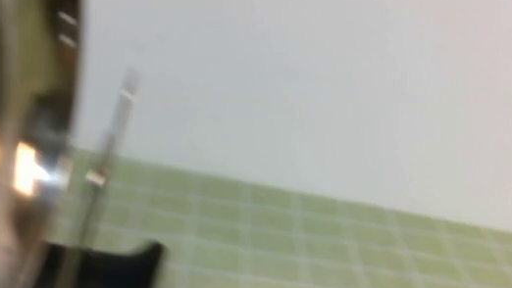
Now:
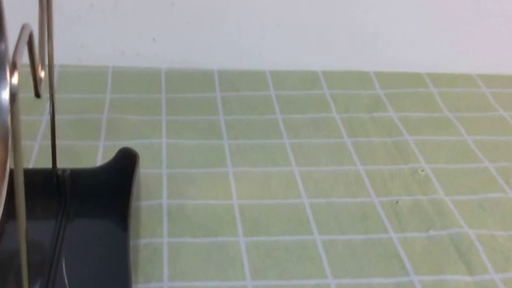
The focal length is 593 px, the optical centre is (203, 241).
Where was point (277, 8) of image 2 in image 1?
[310, 138]
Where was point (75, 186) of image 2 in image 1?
[99, 268]
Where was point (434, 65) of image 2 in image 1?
[450, 212]
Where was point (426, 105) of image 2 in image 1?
[438, 248]
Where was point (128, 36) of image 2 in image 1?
[171, 140]
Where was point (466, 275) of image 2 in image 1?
out of view
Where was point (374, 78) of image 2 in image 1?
[392, 215]
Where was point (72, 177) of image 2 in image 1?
[99, 259]
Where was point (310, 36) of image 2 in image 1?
[337, 167]
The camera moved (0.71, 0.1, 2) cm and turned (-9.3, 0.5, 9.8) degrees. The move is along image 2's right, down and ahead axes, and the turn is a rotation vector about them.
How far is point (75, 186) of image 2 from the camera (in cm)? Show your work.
Same point in image 1: (99, 268)
Lens distortion: small
Without the rotation = (99, 268) rotated by (9.3, -0.5, -9.8) degrees = (91, 190)
Parallax in x = 91 − 75 = 16 px
Pixels from centre = 91 − 203 = -112 px
Depth = (focal length × move right − pixels from centre × move ahead) / parallax = (593 × 0.71 − (-112) × 2) / 16 = (421.03 − (-224)) / 16 = 645.03 / 16 = 40.3 cm
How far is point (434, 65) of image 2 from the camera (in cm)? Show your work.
Same point in image 1: (450, 212)
Lens distortion: small
Without the rotation = (450, 212) rotated by (9.3, -0.5, -9.8) degrees = (434, 72)
Parallax in y = 72 − 65 = 7 px, too small to triangulate
Depth by eye ≈ 59.9 cm
